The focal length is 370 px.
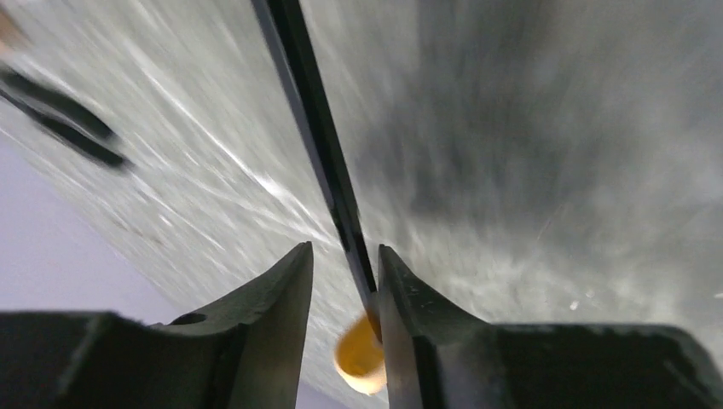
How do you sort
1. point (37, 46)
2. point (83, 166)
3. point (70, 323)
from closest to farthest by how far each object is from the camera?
point (70, 323)
point (37, 46)
point (83, 166)

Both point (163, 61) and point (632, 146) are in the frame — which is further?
point (163, 61)

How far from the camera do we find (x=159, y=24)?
0.479 feet

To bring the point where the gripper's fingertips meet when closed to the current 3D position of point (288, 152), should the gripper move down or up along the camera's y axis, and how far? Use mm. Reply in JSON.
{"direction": "up", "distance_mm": 42}

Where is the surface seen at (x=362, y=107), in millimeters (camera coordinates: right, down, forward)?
(1, -34, 125)

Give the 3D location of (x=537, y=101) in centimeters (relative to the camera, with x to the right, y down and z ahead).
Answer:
(4.6, -2.7, 9.5)

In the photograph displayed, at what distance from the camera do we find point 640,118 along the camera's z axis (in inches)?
3.37

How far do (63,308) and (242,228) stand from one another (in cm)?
43.8

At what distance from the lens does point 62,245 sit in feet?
1.624

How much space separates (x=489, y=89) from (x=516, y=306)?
4.07 inches

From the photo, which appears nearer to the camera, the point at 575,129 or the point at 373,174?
the point at 575,129

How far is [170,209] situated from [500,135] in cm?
27.3

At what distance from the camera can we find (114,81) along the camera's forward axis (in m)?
0.196

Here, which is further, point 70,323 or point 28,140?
point 28,140

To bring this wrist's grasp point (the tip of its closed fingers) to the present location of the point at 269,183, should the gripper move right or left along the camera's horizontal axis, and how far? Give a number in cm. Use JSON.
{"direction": "left", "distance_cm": 4.1}

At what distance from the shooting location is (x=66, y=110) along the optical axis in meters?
0.246

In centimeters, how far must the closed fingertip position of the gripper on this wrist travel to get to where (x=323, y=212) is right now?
4.1

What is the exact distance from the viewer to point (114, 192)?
0.343m

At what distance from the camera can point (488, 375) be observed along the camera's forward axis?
1.24 inches

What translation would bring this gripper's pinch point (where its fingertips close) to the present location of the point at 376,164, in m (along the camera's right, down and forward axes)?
(0.012, -0.034, -0.008)

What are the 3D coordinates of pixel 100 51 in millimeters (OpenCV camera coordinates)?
(-130, -78, 182)

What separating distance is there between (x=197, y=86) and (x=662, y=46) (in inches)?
6.39

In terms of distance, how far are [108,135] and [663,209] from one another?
30.1 cm

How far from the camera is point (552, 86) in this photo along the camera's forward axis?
9.1 centimetres

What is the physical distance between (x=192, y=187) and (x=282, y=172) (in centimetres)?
10.0

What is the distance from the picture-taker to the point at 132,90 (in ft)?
0.638

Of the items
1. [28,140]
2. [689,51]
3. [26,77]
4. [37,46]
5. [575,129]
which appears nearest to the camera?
[689,51]
